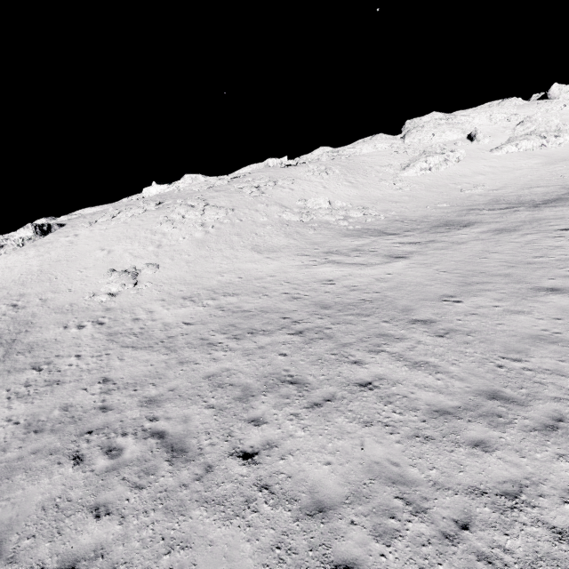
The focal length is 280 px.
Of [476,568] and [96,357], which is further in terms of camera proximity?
[96,357]

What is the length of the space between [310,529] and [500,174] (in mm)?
48261

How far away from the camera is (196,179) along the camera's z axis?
4856 centimetres

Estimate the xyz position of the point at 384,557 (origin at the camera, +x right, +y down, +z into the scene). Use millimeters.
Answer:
(1811, 4951, 5152)

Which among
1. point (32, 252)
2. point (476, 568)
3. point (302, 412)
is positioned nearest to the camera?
point (476, 568)

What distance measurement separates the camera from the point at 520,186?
113 ft

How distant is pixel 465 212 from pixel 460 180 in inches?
558

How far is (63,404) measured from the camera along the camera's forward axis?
10.9 m

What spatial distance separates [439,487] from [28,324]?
22675 mm

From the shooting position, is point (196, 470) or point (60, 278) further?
point (60, 278)

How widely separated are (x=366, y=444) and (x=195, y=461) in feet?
14.9

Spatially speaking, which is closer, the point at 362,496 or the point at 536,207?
the point at 362,496

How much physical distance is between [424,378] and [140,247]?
26.2 metres

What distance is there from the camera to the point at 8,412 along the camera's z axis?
10.9m

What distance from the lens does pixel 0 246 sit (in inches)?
1208

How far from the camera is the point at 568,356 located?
9.18m

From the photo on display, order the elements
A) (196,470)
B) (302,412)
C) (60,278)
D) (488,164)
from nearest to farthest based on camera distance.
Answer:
(196,470)
(302,412)
(60,278)
(488,164)

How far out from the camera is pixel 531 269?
49.0 ft

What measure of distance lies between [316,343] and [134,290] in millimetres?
15050

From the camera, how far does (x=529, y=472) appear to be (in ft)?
20.2

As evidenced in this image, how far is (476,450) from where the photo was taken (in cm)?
677

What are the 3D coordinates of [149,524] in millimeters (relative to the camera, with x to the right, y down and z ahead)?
(-2961, 5287, 6254)

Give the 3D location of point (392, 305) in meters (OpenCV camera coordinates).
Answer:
(5.18, 1.00, 13.65)
